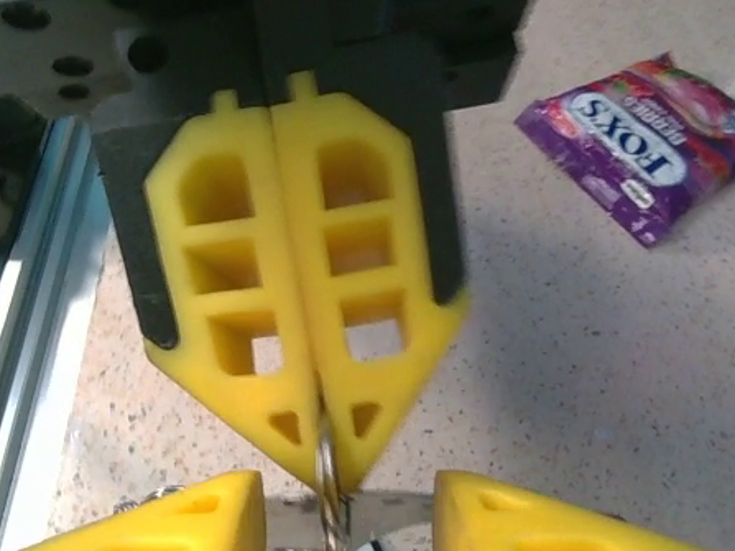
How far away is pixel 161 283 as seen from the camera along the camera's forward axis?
3.87 inches

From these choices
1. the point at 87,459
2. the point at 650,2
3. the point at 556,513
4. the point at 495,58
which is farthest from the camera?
the point at 650,2

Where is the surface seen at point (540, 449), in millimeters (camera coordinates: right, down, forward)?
(91, 92, 345)

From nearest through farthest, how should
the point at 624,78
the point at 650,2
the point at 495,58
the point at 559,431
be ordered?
the point at 495,58 → the point at 559,431 → the point at 624,78 → the point at 650,2

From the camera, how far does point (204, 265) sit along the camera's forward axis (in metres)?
0.102

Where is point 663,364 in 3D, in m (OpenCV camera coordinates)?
(0.174, 0.052, 0.385)

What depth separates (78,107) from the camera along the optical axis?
0.401ft

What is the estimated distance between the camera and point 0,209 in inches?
14.98

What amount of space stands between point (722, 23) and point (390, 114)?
0.649m

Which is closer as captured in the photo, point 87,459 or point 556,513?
point 556,513

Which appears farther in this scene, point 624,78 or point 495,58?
point 624,78

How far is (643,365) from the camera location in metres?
0.383

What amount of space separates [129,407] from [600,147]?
353 mm

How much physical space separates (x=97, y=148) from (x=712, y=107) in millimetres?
497

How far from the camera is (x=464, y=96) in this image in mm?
146

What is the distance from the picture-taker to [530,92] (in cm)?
51.9

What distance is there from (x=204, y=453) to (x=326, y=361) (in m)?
0.247

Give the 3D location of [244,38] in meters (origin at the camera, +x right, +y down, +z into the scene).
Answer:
(-0.019, -0.037, 0.099)

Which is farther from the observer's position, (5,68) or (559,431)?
(559,431)

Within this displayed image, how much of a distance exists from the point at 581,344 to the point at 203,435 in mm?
223

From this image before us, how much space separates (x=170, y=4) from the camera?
9.9 centimetres

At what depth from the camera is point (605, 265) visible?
424mm
